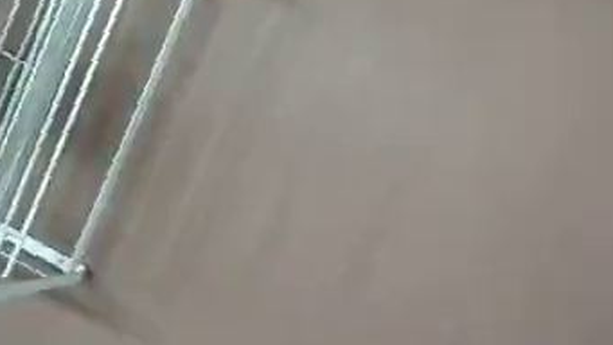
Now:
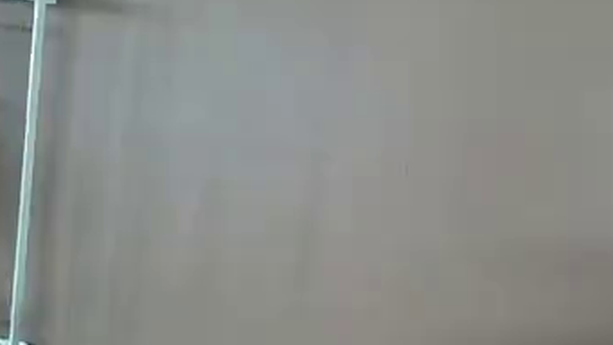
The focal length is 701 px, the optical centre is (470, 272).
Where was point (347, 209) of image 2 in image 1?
[415, 240]
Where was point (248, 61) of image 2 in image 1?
[370, 74]
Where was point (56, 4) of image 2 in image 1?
out of view
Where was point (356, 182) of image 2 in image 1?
[432, 217]
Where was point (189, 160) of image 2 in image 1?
[285, 148]
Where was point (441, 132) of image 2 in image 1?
[528, 195]
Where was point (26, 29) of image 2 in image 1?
out of view
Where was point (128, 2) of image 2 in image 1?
out of view
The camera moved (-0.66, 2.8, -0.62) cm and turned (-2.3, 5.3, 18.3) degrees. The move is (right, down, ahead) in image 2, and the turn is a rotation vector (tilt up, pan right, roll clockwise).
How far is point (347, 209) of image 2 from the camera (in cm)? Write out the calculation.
Same point in image 1: (415, 240)
Lens distortion: small
Corrected for the turn = (415, 240) rotated by (2.3, -5.3, -18.3) degrees = (338, 241)
Parallax in y = 241 − 209 = 32 px
Pixels from centre = 241 − 272 = -31 px
Depth = (focal length × move down − pixels from centre × move ahead) ÷ parallax = (701 × 2.8 − (-31) × (-0.62)) ÷ 32 = (1962.8 − 19.22) ÷ 32 = 1943.58 ÷ 32 = 60.7 cm
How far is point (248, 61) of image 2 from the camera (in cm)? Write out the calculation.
Same point in image 1: (370, 74)
Lens distortion: small
Corrected for the turn = (370, 74) rotated by (2.3, -5.3, -18.3) degrees = (238, 93)
Parallax in y = 93 − 61 = 32 px
Pixels from centre = 93 − 272 = -179 px
Depth = (focal length × move down − pixels from centre × move ahead) ÷ parallax = (701 × 2.8 − (-179) × (-0.62)) ÷ 32 = (1962.8 − 110.98) ÷ 32 = 1851.82 ÷ 32 = 57.9 cm
